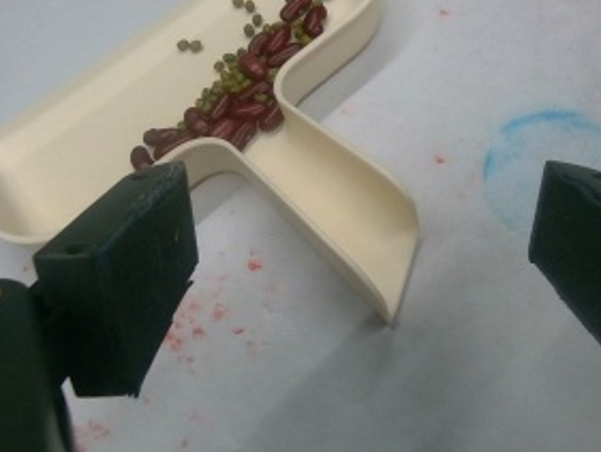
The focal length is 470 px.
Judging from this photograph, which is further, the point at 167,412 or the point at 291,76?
the point at 291,76

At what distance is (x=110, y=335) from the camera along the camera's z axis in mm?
76

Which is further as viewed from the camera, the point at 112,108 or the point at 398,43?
the point at 112,108

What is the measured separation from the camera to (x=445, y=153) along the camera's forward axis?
0.150 m

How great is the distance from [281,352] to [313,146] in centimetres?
7.0

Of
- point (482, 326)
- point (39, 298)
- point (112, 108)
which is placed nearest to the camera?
point (39, 298)

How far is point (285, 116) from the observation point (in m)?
0.165

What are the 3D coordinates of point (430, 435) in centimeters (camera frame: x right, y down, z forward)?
(3.3, 5.2, 11.3)

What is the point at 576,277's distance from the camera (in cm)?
8.3

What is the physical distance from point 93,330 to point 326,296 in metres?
0.075

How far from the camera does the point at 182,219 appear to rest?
103mm

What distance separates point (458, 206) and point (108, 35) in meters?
0.193

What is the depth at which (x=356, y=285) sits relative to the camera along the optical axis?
13.4 cm

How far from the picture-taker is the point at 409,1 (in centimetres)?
18.9

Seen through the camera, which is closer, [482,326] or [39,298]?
[39,298]

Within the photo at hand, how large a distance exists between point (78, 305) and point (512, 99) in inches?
5.65

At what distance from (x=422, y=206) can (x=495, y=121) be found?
0.040 meters

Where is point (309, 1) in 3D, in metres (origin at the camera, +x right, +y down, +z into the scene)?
(0.004, -0.097, 0.199)

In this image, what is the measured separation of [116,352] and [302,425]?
2.53 inches

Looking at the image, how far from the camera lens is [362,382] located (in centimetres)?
12.4

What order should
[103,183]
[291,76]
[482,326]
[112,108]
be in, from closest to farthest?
[482,326] < [291,76] < [103,183] < [112,108]

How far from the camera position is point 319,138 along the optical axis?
0.154 m

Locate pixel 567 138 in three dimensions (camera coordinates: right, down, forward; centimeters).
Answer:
(8.5, -2.8, 14.0)
